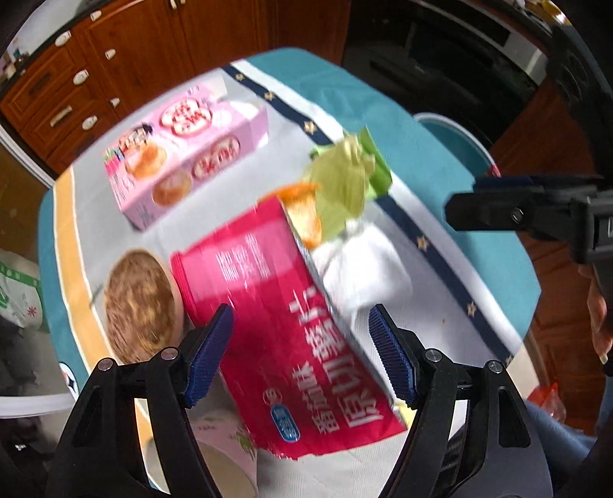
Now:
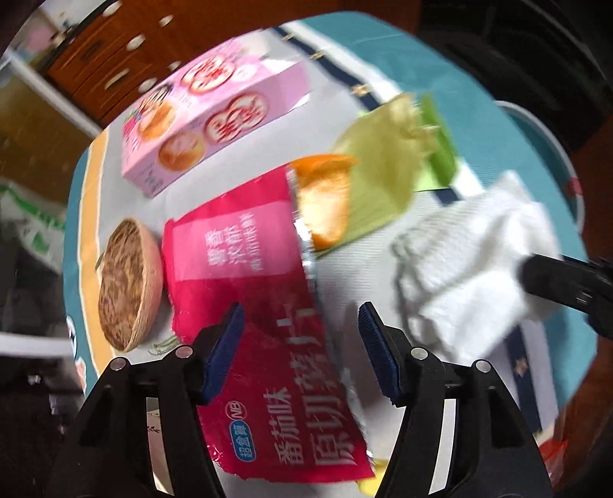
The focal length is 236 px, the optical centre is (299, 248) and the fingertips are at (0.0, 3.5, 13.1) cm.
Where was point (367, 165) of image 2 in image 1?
[326, 188]
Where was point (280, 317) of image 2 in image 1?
[291, 305]
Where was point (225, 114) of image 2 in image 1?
[209, 154]
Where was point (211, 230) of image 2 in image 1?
[221, 252]
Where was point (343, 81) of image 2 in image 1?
[294, 119]
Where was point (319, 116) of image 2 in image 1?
[283, 152]
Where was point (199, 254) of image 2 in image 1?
[214, 274]
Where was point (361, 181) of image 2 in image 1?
[323, 199]
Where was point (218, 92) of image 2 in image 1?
[203, 135]
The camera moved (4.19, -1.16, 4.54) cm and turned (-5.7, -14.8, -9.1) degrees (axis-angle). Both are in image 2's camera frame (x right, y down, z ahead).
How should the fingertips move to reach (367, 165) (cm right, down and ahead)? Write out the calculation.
In image 1: (326, 188)
Lens distortion: too large to triangulate
Depth by eye ≈ 14.1 cm
Right of the camera ≈ 4.4 cm
Down from the camera ≈ -5.4 cm
Offset = (right, down, depth) − fingertips = (4.4, -5.4, 14.1) − (0.0, 3.5, 13.1) = (4.4, -8.9, 1.0) cm
Between the fingers? no
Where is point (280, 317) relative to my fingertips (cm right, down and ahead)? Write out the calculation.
In image 1: (291, 305)
Lens distortion: small
Without the rotation = (291, 305) rotated by (5.7, 14.8, 9.1) degrees = (345, 284)
Parallax in x = 345 − 280 = 65 px
Pixels from centre = 345 − 299 = 46 px
Depth = (focal length × move right − pixels from centre × move ahead) / parallax = (236 × 4.19 − 46 × 4.54) / 65 = (988.84 − 208.84) / 65 = 780 / 65 = 12.0 cm
Right of the camera = (x − centre x) × depth / focal length = (280 − 299) × 12.0 / 236 = -1.0 cm
Down from the camera = (y − centre y) × depth / focal length = (317 − 248) × 12.0 / 236 = 3.5 cm
Offset = (right, down, depth) − fingertips = (-1.0, 3.5, 12.0) − (0.0, 3.5, 13.1) = (-1.0, 0.0, -1.1) cm
Between the fingers? yes
